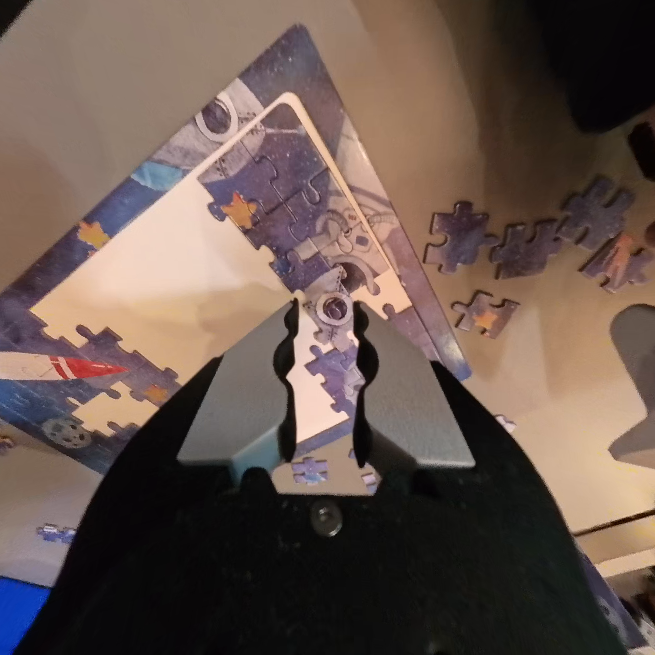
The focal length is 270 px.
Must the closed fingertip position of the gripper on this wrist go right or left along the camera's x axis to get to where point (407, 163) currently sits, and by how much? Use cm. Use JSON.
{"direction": "right", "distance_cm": 3.9}

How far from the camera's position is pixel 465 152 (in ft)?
0.438

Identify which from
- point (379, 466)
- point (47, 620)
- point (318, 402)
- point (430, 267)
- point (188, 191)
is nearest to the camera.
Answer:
point (47, 620)

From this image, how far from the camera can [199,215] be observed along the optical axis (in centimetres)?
14.1

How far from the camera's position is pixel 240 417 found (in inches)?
2.87

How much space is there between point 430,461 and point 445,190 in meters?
0.133

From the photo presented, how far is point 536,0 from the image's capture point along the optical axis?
0.107 m

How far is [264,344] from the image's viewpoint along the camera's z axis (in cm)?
10.0

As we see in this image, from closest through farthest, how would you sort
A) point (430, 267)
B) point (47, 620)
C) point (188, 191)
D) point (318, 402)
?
point (47, 620), point (188, 191), point (430, 267), point (318, 402)

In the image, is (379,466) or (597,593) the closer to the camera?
(379,466)

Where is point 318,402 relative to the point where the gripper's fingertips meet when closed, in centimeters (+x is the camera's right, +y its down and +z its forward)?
(-0.7, 7.1, 5.5)

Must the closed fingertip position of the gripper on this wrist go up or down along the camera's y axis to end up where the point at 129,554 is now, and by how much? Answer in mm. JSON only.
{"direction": "down", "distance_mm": 54}

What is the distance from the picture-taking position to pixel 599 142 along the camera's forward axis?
134 mm

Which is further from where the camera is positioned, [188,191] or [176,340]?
[176,340]

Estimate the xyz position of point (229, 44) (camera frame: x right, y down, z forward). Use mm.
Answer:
(-40, -115, 111)

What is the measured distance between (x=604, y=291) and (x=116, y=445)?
1.197ft

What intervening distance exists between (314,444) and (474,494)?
189mm

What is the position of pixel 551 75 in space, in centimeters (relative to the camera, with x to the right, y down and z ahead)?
(9.8, -11.0, 12.0)

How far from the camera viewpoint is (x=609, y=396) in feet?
0.719

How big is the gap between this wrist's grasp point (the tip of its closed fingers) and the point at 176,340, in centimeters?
10.2

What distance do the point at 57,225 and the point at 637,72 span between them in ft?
0.762

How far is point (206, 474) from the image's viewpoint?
2.38 inches

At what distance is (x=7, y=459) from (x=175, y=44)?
316 mm

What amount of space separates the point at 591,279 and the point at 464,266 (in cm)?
8.2

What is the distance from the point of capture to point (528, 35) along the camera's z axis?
11.4cm

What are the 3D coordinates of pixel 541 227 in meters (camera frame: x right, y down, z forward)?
(0.119, -0.056, 0.152)

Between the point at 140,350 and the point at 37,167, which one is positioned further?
the point at 140,350
